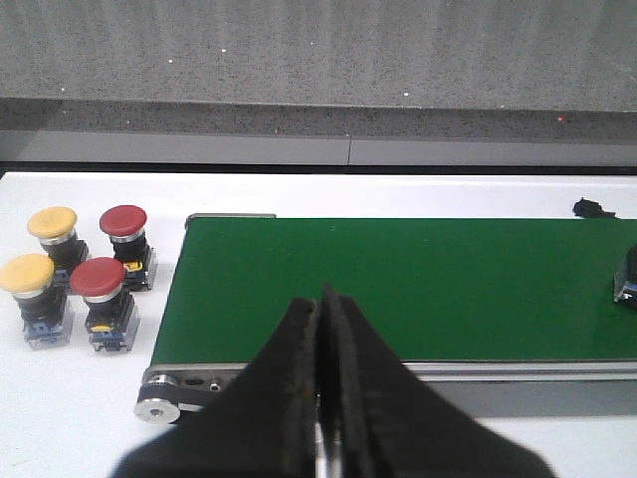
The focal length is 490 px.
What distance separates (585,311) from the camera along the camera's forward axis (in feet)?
1.198

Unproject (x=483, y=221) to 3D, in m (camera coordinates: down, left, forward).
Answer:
(0.004, -0.147, 0.440)

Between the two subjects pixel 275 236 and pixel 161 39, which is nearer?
pixel 275 236

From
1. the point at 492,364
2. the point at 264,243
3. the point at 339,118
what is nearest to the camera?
the point at 492,364

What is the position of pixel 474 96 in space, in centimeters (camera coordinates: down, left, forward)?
(-14.2, -18.2, 57.6)

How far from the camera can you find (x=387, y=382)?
78 mm

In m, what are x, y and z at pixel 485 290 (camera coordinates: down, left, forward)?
(0.056, -0.128, 0.378)

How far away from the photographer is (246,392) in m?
0.074

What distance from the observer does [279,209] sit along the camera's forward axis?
55.3 cm

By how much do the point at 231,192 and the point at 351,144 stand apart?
0.156m

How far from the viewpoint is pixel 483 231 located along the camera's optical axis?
1.414 ft

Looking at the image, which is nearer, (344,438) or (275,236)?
(344,438)

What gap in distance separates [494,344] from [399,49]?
472 mm

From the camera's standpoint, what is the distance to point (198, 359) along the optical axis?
1.049ft

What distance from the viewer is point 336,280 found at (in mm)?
380

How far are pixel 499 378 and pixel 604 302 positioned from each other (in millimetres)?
110

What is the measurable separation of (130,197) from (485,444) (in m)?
0.554

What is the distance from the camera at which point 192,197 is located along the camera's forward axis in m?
0.564

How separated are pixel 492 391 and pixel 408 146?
0.323 m

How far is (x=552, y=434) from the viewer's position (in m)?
0.364

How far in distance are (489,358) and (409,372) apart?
278 mm

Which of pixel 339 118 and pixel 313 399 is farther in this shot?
pixel 339 118

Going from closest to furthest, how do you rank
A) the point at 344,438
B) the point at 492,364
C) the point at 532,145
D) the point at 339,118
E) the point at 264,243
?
the point at 344,438
the point at 492,364
the point at 264,243
the point at 339,118
the point at 532,145
